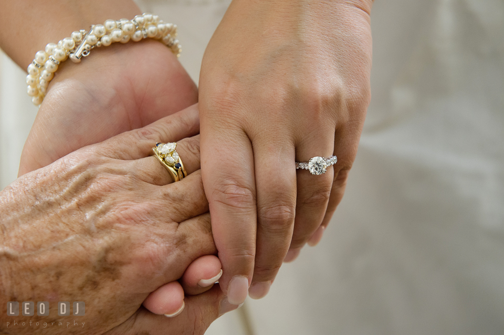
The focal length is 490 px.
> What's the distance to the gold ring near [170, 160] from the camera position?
0.20 meters.
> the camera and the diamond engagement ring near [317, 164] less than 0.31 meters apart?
Yes.
